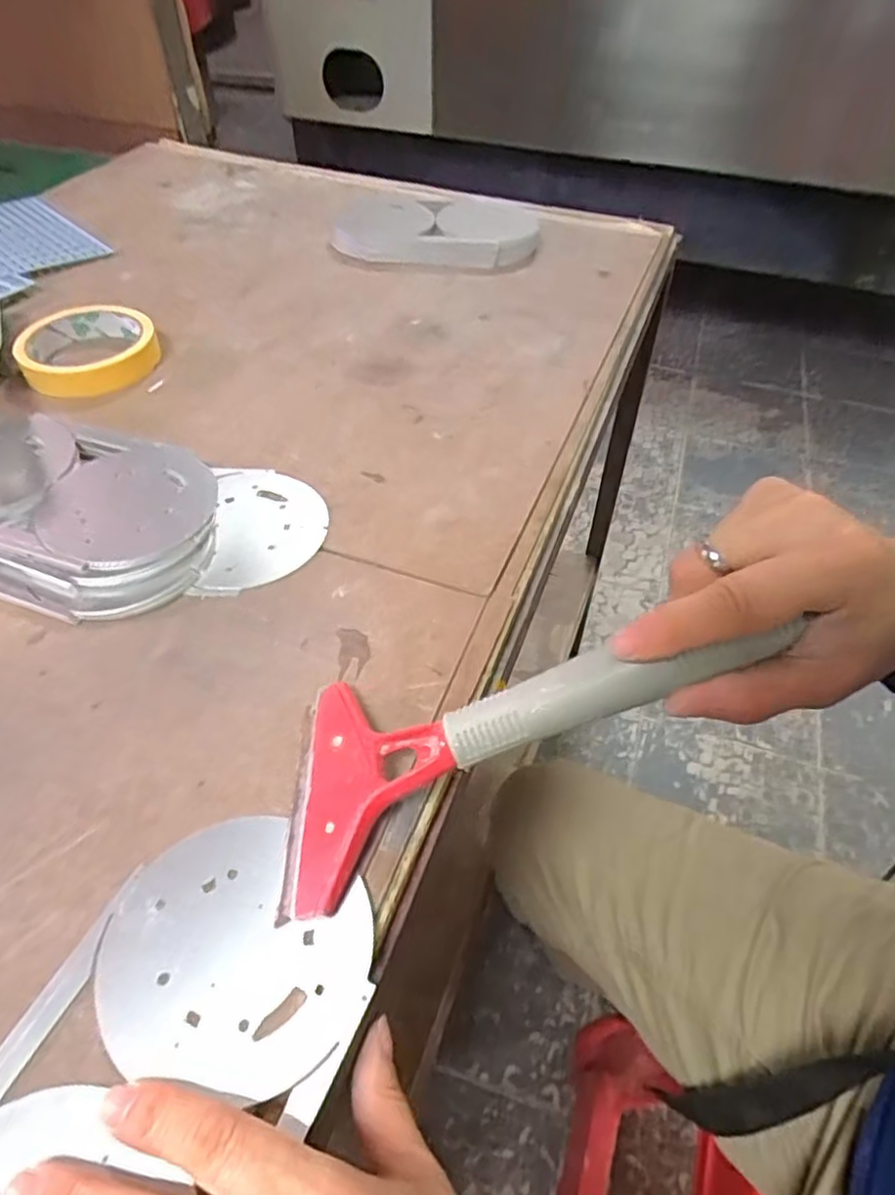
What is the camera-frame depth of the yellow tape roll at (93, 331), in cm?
50.7
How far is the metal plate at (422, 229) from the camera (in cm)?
64.5
